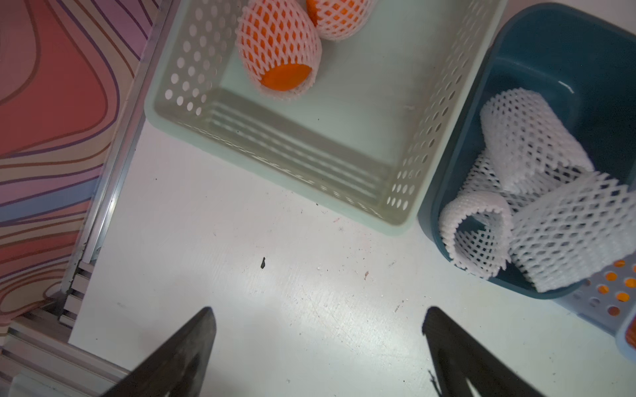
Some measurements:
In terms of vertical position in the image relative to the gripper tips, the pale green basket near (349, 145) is further up.
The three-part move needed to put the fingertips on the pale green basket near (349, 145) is 2 inches to the right, 1 inch up and 8 inches forward.
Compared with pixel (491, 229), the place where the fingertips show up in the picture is lower.
